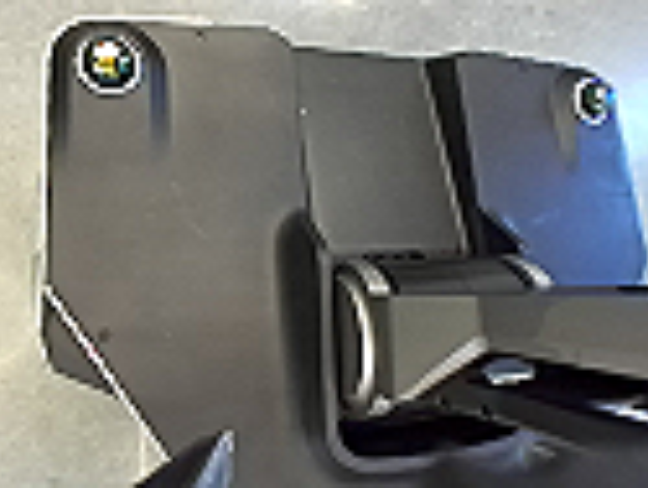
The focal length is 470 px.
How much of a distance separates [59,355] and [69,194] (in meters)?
0.14

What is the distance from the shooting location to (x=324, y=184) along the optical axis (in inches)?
19.24

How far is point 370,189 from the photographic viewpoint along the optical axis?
0.51 metres

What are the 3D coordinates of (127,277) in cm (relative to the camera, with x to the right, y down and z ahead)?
(-16.4, 2.8, 38.2)

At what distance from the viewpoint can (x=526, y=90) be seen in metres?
0.57

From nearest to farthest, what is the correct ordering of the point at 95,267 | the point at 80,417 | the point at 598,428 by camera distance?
the point at 598,428 → the point at 95,267 → the point at 80,417

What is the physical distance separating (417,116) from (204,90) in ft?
0.83

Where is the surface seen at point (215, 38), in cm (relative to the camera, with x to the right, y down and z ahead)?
(-10.5, -19.6, 44.4)

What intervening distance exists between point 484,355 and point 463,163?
299mm

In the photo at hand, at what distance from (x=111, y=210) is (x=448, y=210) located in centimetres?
34.8

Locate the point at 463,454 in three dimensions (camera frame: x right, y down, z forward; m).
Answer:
(0.121, 0.183, 0.418)

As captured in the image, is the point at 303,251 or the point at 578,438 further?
the point at 303,251

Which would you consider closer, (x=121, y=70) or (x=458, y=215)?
(x=121, y=70)

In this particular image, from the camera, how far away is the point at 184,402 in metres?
0.38

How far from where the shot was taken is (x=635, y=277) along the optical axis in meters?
0.57

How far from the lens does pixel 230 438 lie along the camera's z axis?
0.38 meters

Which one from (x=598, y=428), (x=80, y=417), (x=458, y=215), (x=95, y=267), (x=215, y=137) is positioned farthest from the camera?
(x=80, y=417)

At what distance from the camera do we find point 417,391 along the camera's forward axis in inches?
12.79

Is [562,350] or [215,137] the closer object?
[562,350]

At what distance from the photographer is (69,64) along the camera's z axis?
38.7 centimetres

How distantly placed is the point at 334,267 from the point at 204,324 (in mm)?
119

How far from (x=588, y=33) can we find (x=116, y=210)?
104.6cm

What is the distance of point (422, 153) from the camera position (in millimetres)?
542
